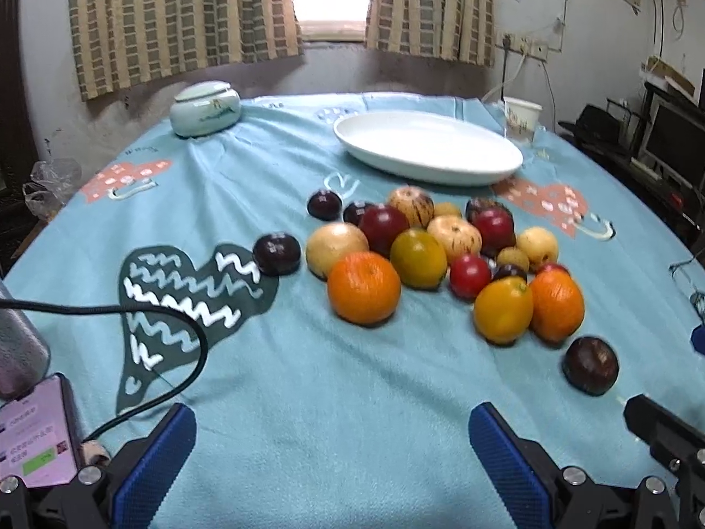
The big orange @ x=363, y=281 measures 4.5 centimetres across.
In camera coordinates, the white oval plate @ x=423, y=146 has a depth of 42.8 centimetres.
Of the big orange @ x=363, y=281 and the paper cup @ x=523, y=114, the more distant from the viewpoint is the paper cup.
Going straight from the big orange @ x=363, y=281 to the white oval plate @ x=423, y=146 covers 33.8 centimetres.
